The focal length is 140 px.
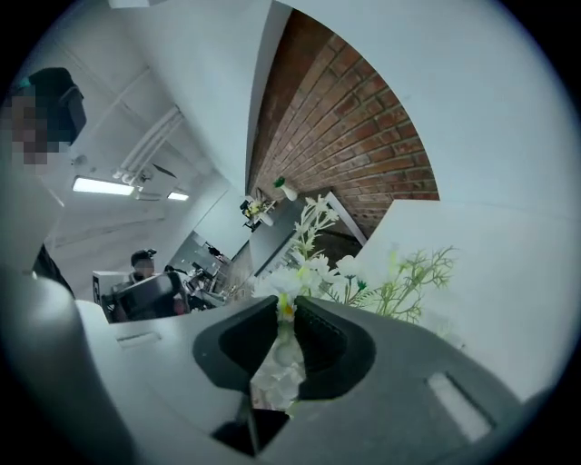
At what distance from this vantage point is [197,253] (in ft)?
15.900

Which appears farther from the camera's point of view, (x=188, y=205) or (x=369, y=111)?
(x=188, y=205)

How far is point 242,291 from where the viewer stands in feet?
9.245

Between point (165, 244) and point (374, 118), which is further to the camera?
point (165, 244)

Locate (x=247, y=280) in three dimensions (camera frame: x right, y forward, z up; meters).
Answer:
(-0.976, 3.045, -1.203)

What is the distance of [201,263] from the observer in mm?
4976

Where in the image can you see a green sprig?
(418, 282)

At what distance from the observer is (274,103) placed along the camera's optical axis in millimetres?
584

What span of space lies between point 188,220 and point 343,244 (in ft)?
17.450

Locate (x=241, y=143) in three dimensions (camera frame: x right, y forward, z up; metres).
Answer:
(-0.396, 0.994, 0.712)

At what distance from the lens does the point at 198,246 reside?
4788mm

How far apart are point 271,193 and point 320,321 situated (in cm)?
241.6

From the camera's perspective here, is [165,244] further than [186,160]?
Yes

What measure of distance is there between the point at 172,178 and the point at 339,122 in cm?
345.6

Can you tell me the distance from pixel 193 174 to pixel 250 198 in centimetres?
199.9

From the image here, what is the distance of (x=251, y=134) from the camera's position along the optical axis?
881mm

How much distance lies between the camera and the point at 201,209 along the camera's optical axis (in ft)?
14.775

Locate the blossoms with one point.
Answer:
(317, 272)

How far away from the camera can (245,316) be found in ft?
0.229
